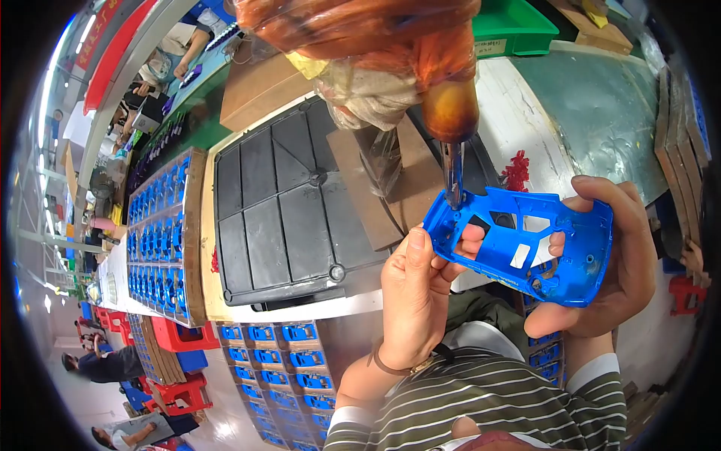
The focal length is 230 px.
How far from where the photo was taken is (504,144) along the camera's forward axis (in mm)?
305

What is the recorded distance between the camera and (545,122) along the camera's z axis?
0.287m

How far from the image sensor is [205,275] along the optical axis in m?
0.444

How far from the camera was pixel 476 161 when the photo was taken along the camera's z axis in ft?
0.774

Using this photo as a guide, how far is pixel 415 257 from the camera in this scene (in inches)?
6.04

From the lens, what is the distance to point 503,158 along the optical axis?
0.996 feet

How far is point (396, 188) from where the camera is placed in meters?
0.235

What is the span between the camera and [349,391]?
280 millimetres
